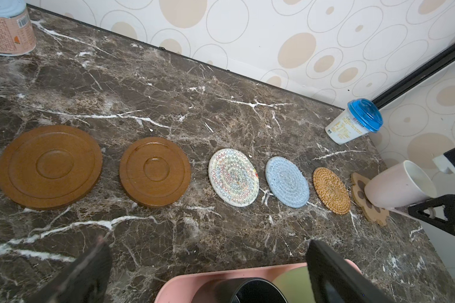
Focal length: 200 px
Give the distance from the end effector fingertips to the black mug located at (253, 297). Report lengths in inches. 7.3in
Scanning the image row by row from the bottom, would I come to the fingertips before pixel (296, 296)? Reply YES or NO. NO
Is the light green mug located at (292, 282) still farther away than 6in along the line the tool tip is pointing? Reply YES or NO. NO
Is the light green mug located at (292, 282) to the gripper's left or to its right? right
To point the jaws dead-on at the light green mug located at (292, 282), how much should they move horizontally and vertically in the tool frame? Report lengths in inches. right 4.4in / down 7.5in
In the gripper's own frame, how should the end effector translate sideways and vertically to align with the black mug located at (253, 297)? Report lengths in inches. right 2.0in / down 6.6in
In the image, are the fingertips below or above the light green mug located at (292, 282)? above
